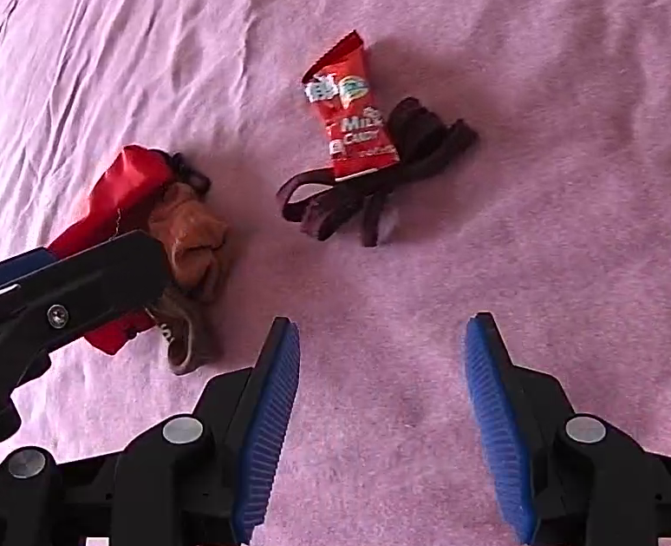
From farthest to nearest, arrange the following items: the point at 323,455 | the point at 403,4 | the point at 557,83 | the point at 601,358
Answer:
the point at 403,4, the point at 323,455, the point at 557,83, the point at 601,358

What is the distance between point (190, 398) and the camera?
341mm

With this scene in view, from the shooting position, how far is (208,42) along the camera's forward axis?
40.1 cm

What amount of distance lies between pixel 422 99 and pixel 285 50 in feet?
0.397

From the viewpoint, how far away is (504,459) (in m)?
0.088

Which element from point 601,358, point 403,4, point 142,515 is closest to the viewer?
point 142,515

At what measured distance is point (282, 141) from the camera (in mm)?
340

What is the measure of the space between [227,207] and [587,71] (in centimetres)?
24.4

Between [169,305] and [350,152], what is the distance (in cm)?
15.2

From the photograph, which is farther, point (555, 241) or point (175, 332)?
point (175, 332)

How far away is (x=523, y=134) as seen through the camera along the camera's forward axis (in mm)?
260

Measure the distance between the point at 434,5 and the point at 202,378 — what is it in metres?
0.281

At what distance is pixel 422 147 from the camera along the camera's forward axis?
272mm

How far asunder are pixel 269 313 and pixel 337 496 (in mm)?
115

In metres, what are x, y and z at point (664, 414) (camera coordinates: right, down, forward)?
(0.149, 0.071, 0.207)

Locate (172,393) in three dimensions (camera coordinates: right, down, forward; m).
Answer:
(-0.113, 0.086, 0.353)

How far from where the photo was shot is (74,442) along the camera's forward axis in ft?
1.360

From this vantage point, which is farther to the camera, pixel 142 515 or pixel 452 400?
pixel 452 400

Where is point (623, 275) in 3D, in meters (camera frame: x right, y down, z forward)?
(0.135, 0.005, 0.225)

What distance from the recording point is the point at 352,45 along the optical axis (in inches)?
12.36

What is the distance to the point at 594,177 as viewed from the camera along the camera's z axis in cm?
23.9

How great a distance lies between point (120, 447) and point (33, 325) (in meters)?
0.327

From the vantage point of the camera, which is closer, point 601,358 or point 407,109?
point 601,358
